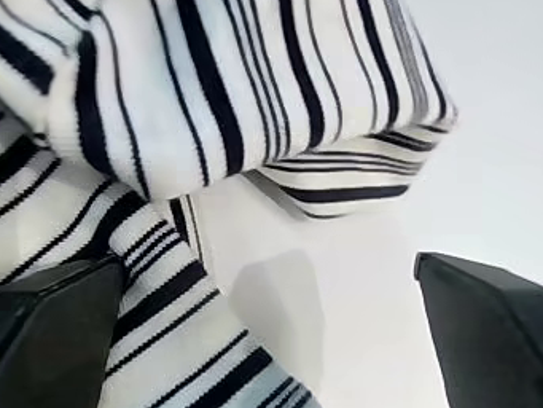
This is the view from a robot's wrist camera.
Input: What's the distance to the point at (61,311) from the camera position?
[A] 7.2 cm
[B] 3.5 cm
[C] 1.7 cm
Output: A
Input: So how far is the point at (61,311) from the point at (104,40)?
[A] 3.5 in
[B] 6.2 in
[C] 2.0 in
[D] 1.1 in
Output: C
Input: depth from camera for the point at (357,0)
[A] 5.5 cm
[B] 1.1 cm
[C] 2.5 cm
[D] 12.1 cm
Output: D
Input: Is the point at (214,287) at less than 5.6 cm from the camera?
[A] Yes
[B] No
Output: B
